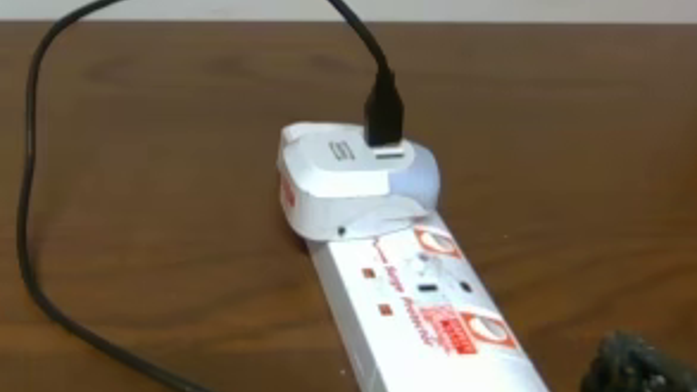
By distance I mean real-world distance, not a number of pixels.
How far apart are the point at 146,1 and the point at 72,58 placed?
0.086m

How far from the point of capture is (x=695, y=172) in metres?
0.492

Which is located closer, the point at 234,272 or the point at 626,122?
the point at 234,272

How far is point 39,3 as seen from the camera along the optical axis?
548mm

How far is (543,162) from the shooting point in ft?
1.572

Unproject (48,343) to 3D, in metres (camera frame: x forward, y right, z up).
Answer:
(0.311, -0.125, -0.063)

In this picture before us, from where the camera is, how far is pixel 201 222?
0.389 m

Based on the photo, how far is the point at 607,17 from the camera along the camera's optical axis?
684mm

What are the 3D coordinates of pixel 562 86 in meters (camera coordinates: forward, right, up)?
(0.568, 0.142, 0.076)

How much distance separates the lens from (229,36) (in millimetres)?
576

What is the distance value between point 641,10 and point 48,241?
1.744 ft

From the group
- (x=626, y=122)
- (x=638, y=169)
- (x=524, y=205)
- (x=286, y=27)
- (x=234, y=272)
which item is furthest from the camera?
(x=286, y=27)

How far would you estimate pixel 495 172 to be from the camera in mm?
466

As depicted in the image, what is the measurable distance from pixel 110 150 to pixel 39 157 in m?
0.041

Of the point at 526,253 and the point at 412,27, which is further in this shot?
the point at 412,27

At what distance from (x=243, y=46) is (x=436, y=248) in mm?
272

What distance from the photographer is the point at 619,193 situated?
18.21 inches

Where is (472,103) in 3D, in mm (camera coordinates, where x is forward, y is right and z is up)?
(532, 78, 62)

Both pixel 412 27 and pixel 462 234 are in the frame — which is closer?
pixel 462 234

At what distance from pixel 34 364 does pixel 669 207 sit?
1.112 ft

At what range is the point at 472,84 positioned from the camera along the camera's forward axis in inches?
21.91

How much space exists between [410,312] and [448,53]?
0.315 metres

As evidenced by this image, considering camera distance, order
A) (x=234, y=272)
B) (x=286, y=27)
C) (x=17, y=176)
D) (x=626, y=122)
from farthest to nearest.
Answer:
(x=286, y=27), (x=626, y=122), (x=17, y=176), (x=234, y=272)
